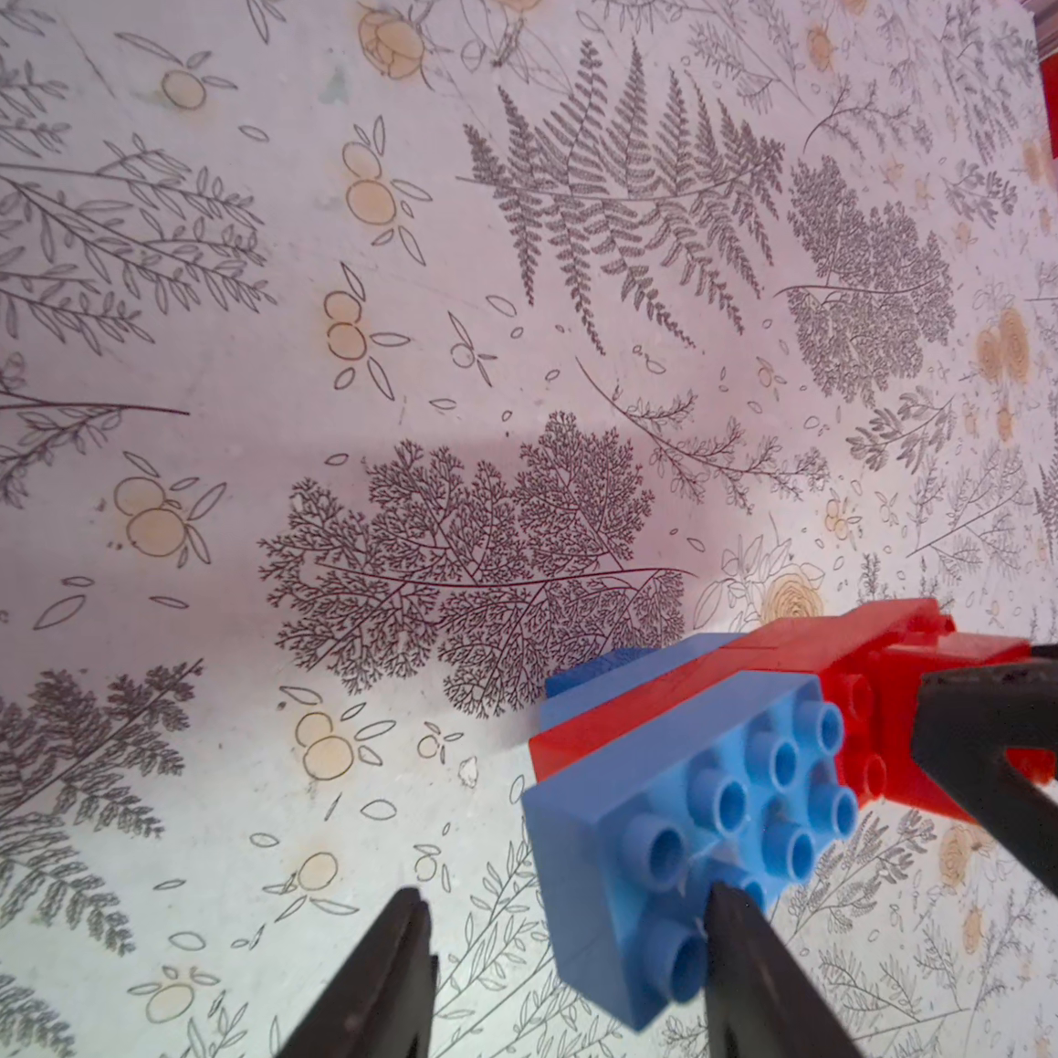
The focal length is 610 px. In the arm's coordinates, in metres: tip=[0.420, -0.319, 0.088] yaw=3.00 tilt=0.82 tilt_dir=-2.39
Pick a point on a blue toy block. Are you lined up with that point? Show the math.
Blue toy block: pixel (705, 801)
Where the gripper would land if lowered vertically: (576, 908)
Gap right in the picture ~ 0.010 m
Gap up in the picture ~ 0.017 m
Picture right, in the arm's axes = (cos(yaw), sin(yaw)) = (cos(3.00), sin(3.00)) = (-0.990, 0.141)
Picture up, in the arm's axes = (-sin(yaw), cos(yaw)) = (-0.141, -0.990)
Move = gap right * picture right + gap up * picture up = 0.010 * (-0.990, 0.141) + 0.017 * (-0.141, -0.990) = (-0.012, -0.015) m
New position = tip + move = (0.420, -0.319) + (-0.012, -0.015) = (0.408, -0.334) m
Length of the move = sqrt((-0.012)**2 + (-0.015)**2) = 0.019 m
Lined up (within 0.02 m)? 0.019 < 0.02, so yes
